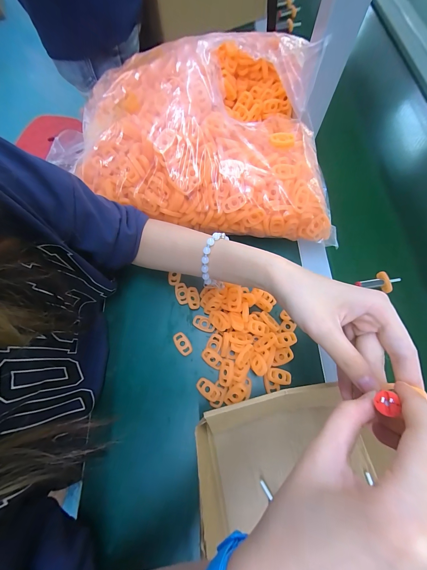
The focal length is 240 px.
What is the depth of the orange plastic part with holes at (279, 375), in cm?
30.0
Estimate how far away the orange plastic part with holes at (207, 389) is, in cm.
30.0
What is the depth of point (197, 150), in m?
0.283
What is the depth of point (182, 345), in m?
0.322
